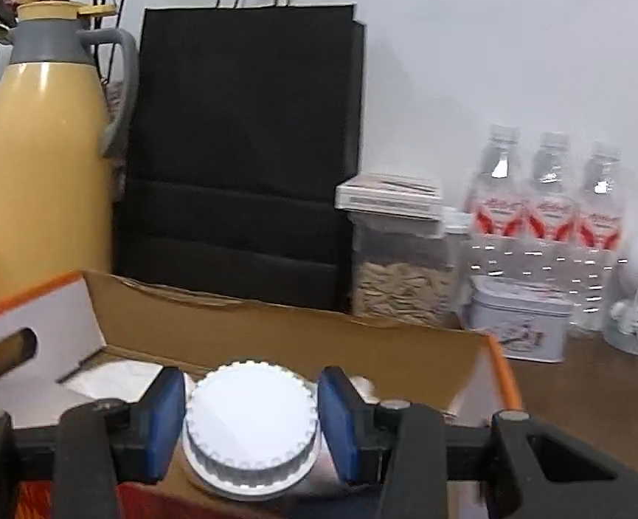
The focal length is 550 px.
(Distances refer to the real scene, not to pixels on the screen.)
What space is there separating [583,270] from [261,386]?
21.42 inches

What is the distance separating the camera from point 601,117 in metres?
0.581

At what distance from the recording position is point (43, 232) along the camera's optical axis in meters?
0.470

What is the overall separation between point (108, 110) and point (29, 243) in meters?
0.157

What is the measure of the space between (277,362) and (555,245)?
13.87 inches

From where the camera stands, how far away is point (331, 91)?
1.724 feet

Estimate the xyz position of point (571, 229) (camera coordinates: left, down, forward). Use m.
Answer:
(-0.285, -0.032, 0.572)

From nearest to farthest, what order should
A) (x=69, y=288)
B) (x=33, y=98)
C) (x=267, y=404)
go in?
1. (x=267, y=404)
2. (x=69, y=288)
3. (x=33, y=98)

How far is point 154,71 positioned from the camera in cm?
57.5

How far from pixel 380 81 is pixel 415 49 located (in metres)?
0.059

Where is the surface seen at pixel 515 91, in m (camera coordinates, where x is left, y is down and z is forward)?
(-0.235, -0.195, 0.597)

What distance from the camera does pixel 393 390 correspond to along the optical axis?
1.303 ft

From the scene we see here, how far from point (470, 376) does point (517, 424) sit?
1.000 ft

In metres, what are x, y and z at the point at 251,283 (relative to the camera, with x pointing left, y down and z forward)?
(0.072, 0.025, 0.584)

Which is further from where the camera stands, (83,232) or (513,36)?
(513,36)

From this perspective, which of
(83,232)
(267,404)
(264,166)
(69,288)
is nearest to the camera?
(267,404)

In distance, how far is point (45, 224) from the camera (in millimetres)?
468

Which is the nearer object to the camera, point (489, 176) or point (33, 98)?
point (33, 98)

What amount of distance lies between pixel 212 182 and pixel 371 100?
0.216 meters

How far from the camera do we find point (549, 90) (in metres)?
0.589

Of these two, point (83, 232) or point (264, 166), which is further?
point (264, 166)

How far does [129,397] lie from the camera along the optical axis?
346 millimetres

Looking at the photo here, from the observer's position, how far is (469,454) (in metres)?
0.093
